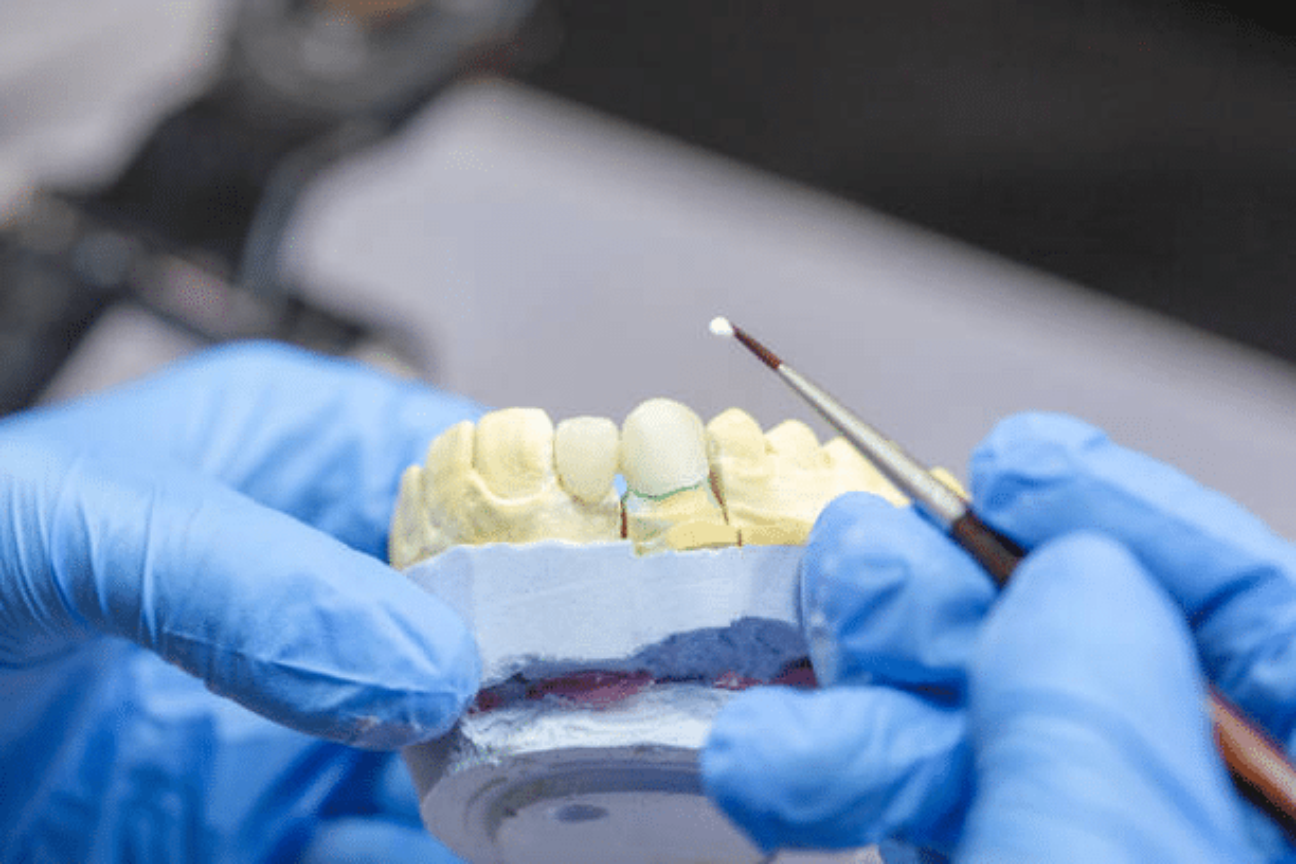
Compute the real length of the model of teeth at 653,466.
[A] 0.056 m
[B] 0.026 m
[C] 0.012 m
[D] 0.121 m
Answer:
[A]
